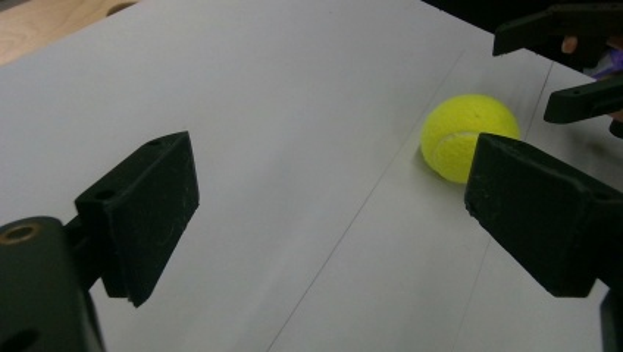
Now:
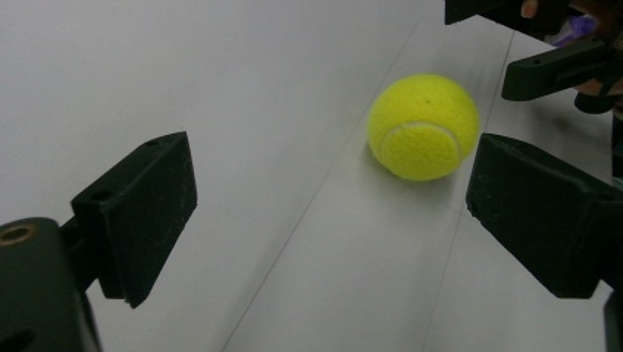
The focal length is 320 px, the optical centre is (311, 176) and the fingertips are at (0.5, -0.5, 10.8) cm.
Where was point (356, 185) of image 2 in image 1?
[406, 186]
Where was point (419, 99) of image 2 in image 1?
[470, 113]
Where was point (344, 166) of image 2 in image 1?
[398, 167]
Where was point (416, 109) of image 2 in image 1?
[467, 121]
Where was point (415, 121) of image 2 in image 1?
[466, 131]
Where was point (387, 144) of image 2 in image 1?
[439, 149]
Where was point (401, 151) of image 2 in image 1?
[452, 156]
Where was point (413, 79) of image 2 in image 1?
[465, 97]
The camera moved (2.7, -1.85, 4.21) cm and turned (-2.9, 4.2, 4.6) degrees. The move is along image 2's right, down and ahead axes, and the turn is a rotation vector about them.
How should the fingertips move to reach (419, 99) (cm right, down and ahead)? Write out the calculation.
Same point in image 1: (470, 113)
Lens distortion: small
Without the rotation = (470, 113) rotated by (2.9, -4.2, -4.6) degrees = (437, 87)
Disparity in x = 437 - 419 = 18 px
Pixels from centre = 437 - 311 = 126 px
Depth = (focal length · move right - pixels from centre · move ahead) / disparity = (320 · 2.7 - 126 · 4.21) / 18 = (864 - 530.46) / 18 = 333.54 / 18 = 18.5 cm
Right of the camera = (x - centre x) · depth / focal length = (419 - 311) · 18.5 / 320 = 6.2 cm
Down from the camera = (y - centre y) · depth / focal length = (99 - 176) · 18.5 / 320 = -4.5 cm
Offset = (right, down, depth) - fingertips = (6.2, -4.5, 18.5) - (0.5, -0.5, 10.8) = (5.7, -4.0, 7.7) cm
Is that point where the fingertips would close? no
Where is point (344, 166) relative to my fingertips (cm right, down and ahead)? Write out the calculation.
Same point in image 1: (398, 167)
Lens distortion: small
Without the rotation = (398, 167) rotated by (2.9, -4.2, -4.6) degrees = (372, 145)
Disparity in x = 372 - 344 = 28 px
Pixels from centre = 372 - 311 = 61 px
Depth = (focal length · move right - pixels from centre · move ahead) / disparity = (320 · 2.7 - 61 · 4.21) / 28 = (864 - 256.81) / 28 = 607.19 / 28 = 21.7 cm
Right of the camera = (x - centre x) · depth / focal length = (344 - 311) · 21.7 / 320 = 2.2 cm
Down from the camera = (y - centre y) · depth / focal length = (166 - 176) · 21.7 / 320 = -0.7 cm
Offset = (right, down, depth) - fingertips = (2.2, -0.7, 21.7) - (0.5, -0.5, 10.8) = (1.7, -0.2, 10.9) cm
Is that point where the fingertips would close? no
